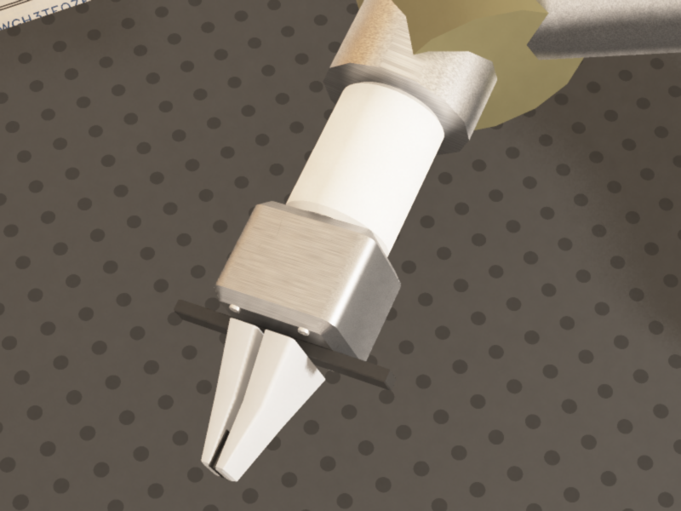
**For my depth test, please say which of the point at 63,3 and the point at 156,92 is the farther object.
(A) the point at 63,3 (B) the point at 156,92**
A

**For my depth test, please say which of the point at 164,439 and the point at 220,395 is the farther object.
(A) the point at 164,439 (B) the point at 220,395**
A

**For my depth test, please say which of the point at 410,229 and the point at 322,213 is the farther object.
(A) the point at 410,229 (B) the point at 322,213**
A

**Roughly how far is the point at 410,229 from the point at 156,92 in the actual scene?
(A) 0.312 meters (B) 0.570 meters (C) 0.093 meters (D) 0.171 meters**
D

